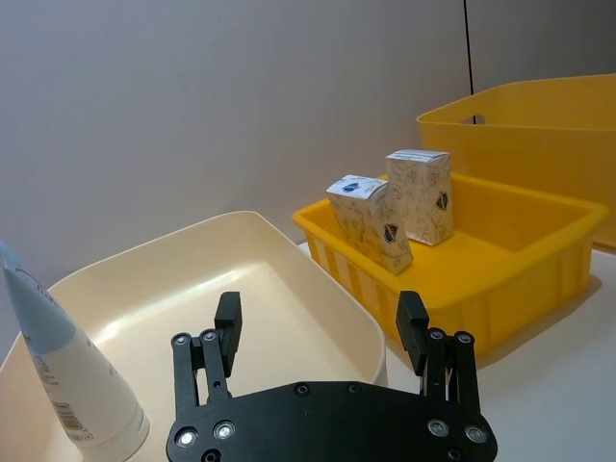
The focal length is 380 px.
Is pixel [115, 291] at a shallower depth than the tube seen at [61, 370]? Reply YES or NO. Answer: NO
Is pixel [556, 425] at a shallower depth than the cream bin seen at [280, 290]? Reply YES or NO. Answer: YES
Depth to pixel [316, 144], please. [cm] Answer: 49.8 cm
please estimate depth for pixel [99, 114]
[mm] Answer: 393 mm
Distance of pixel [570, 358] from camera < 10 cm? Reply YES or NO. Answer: NO
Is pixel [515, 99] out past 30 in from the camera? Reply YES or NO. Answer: NO
